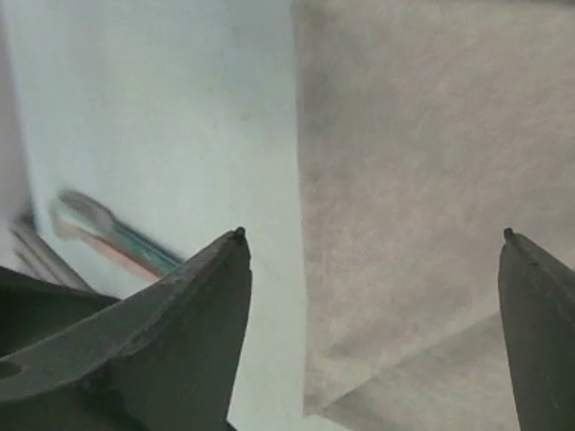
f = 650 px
Prompt: Compare the spot at pixel (5,259) with the spot at pixel (256,18): which one is closer to the camera?
Response: The spot at pixel (256,18)

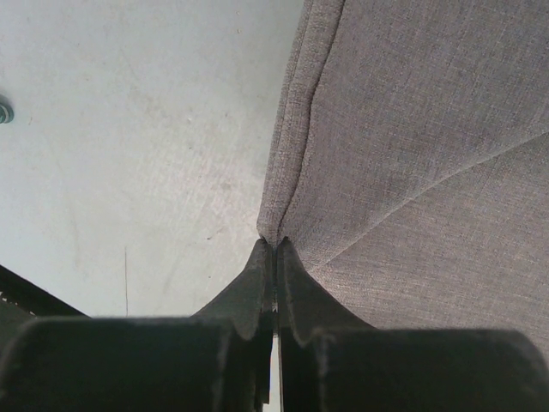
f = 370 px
Prompt: Compare the spot at pixel (179,256) with the spot at pixel (357,115): which one is closer to the camera?
Response: The spot at pixel (357,115)

